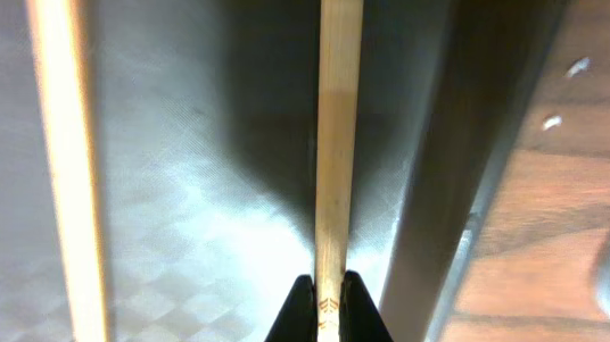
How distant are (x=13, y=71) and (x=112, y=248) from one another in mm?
53

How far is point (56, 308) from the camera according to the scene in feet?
0.411

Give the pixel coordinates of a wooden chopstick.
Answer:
(338, 139)

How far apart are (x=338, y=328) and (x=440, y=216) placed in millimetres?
50

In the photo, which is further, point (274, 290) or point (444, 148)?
point (274, 290)

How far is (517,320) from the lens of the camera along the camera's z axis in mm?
119

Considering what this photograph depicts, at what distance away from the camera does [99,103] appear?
8.9 cm

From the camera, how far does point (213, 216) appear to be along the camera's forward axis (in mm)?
103

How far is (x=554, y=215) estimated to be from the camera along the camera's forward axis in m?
0.099

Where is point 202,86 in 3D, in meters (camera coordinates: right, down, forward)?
(-0.024, -0.019, 0.086)

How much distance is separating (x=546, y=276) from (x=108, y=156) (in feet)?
0.427

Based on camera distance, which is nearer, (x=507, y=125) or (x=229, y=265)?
(x=507, y=125)

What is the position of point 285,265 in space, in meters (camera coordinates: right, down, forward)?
(-0.006, 0.028, 0.111)

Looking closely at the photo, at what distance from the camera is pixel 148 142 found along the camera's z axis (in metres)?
0.094

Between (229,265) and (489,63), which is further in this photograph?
(229,265)

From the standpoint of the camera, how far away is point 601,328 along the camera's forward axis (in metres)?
0.119

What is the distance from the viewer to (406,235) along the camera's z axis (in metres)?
0.104
